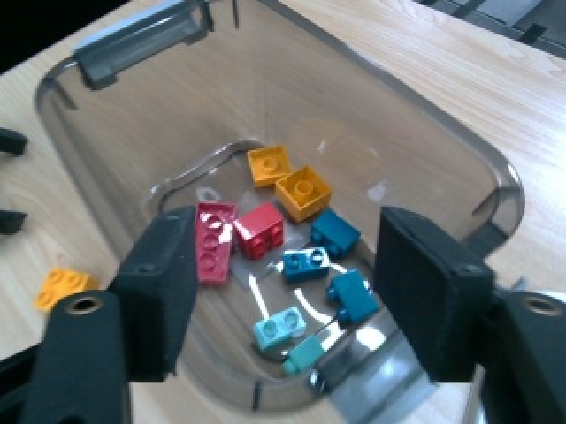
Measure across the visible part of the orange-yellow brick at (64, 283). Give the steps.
Actual size ~ 3.5 cm
Endpoints: (38, 295), (84, 274)
Apparent size = sqrt((84 - 38)**2 + (295 - 274)**2) = 51 px
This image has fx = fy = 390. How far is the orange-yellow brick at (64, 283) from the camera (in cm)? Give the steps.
Distance from the camera = focal length * actual size / apparent size = 390 * 3.5 / 51 = 26.8 cm
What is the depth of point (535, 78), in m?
0.371
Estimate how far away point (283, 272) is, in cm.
27.1
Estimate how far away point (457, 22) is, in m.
0.424
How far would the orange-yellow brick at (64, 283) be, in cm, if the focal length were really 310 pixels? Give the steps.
Distance from the camera = focal length * actual size / apparent size = 310 * 3.5 / 51 = 21.3 cm
